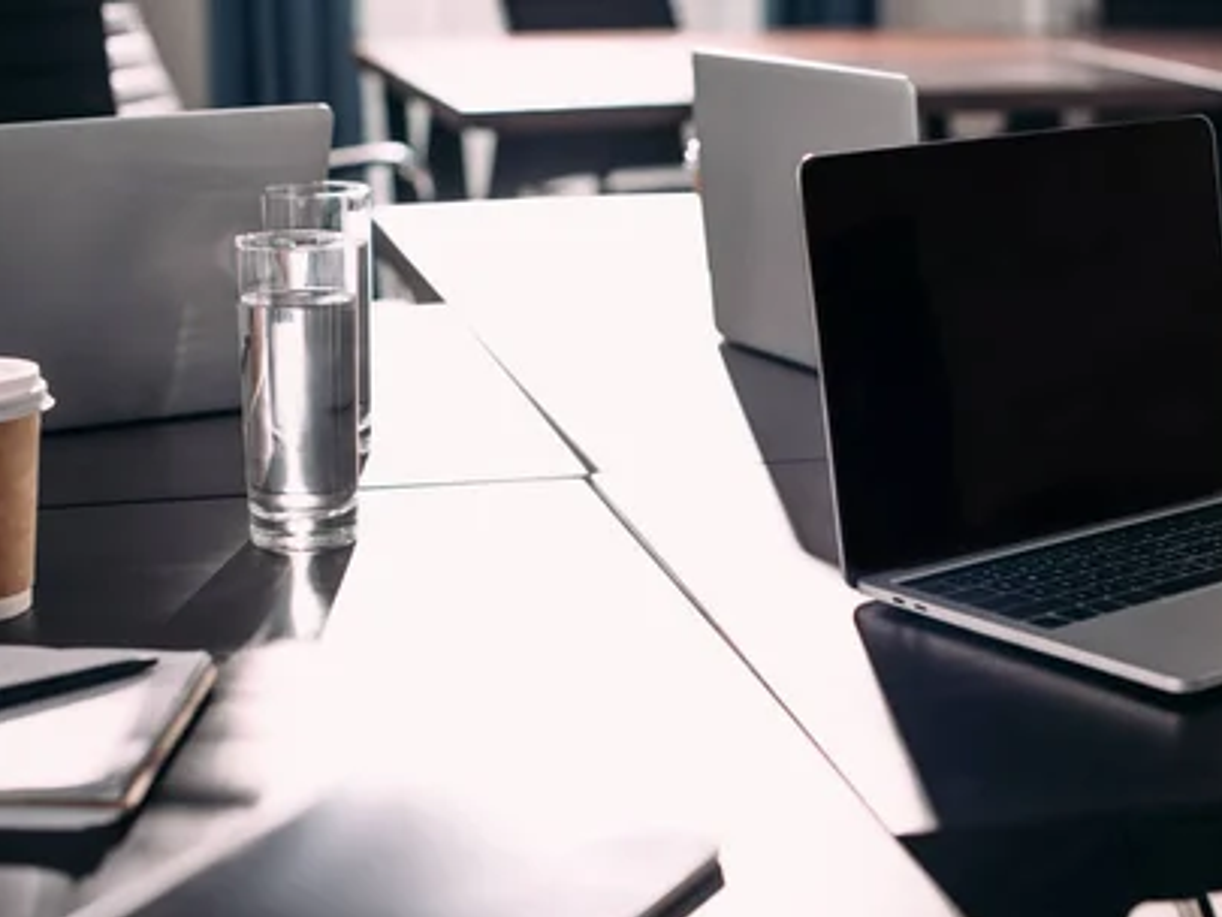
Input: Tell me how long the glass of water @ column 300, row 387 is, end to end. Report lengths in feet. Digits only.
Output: 0.4
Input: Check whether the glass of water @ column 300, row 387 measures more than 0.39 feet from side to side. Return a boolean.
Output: false
